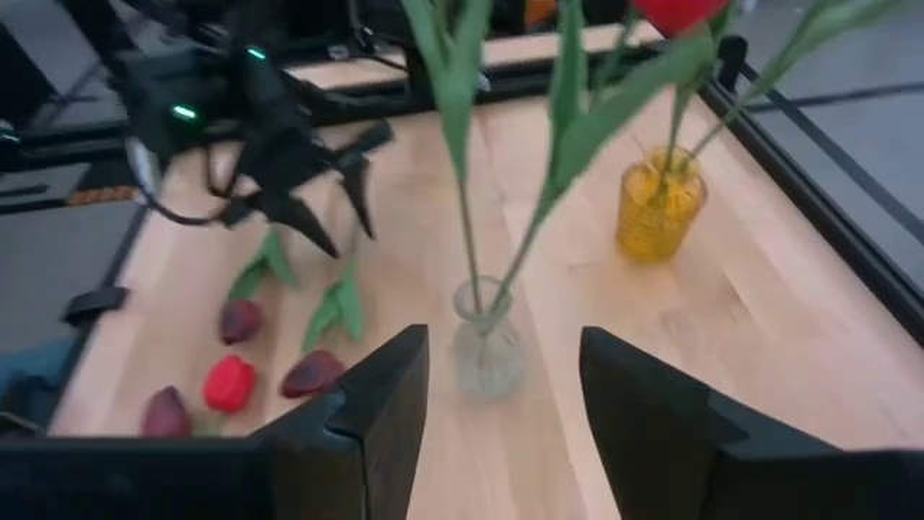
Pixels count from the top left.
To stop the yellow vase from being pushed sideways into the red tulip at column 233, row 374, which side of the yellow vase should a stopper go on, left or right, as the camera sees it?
left
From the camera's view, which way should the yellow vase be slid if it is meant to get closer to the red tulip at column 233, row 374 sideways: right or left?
left
